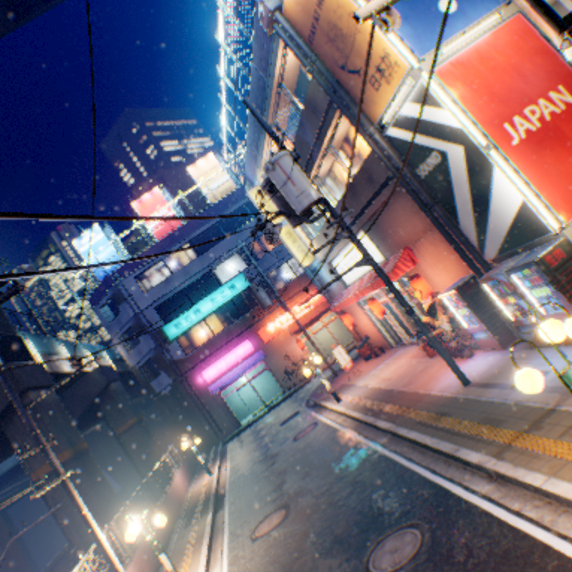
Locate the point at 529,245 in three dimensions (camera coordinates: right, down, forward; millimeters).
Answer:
(5499, -952, 11633)

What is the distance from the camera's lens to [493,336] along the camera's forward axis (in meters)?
13.8

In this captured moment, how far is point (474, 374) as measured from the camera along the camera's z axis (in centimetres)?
1352

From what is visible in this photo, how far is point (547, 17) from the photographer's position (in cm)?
534

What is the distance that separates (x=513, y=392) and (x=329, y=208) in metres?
6.30

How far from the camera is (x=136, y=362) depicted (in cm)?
3829

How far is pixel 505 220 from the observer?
1143cm

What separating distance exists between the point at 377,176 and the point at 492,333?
572 centimetres

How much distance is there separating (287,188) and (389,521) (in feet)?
26.0

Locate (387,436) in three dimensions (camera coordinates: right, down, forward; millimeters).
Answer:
(2749, 4210, 13959)

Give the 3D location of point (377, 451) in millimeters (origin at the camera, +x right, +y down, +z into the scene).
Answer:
(2370, 4468, 13455)

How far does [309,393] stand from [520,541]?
22510mm

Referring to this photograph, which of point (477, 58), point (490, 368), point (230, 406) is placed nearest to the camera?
point (477, 58)

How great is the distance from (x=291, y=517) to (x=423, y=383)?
5904mm

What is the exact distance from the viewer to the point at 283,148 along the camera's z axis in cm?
1364

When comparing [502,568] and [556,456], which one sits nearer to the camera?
[502,568]

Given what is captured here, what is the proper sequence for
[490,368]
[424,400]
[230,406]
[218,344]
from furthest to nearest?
[230,406] → [218,344] → [424,400] → [490,368]

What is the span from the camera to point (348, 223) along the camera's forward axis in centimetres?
1960

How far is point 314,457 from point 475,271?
8.21 m

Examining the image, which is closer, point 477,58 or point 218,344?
point 477,58

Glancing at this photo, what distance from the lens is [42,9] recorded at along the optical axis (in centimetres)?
2451

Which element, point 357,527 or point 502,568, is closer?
point 502,568

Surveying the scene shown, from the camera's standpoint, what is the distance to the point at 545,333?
19.2 feet
